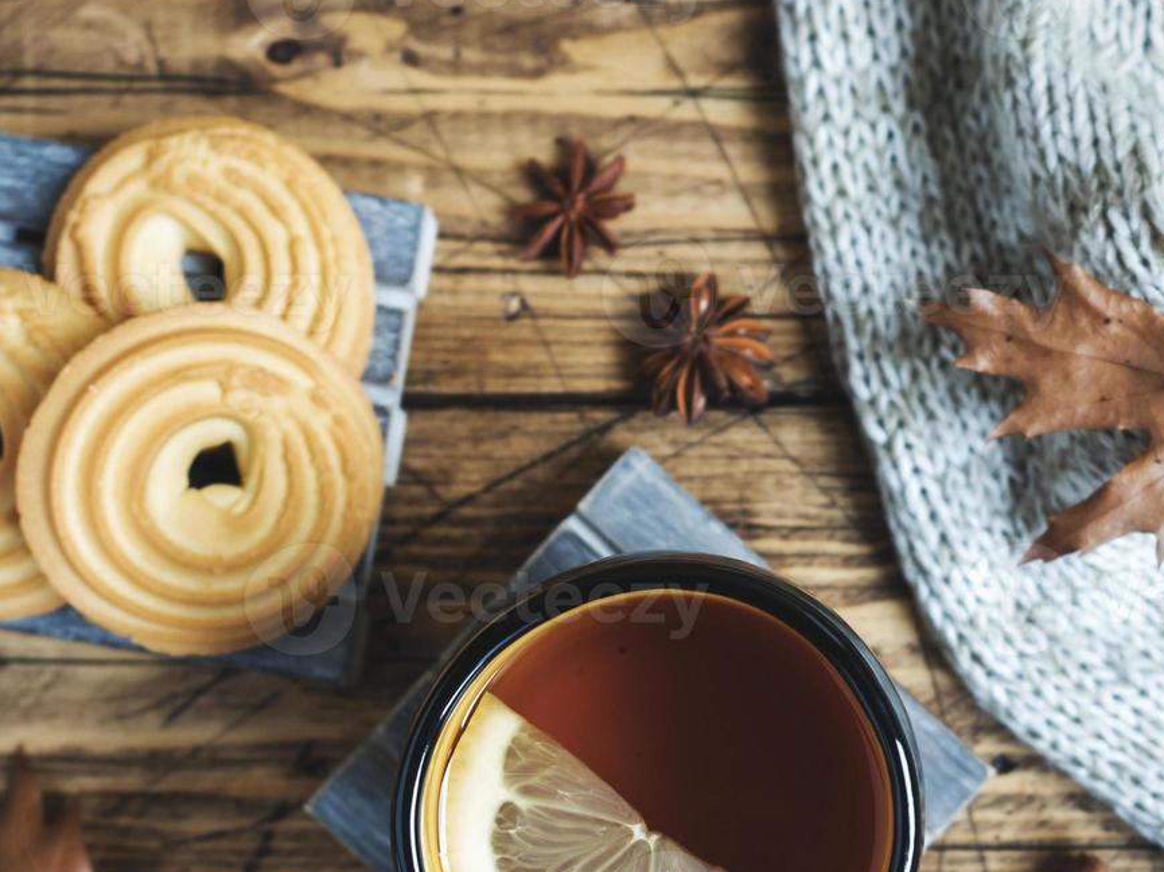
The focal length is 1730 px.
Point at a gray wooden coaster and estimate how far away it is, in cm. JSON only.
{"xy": [569, 545], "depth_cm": 32.0}
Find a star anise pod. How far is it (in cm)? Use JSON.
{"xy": [703, 349], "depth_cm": 33.7}
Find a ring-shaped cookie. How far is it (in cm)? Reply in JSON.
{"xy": [202, 479], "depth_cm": 33.9}
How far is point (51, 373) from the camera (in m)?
0.323
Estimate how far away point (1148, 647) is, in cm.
33.5
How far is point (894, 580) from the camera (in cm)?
34.3
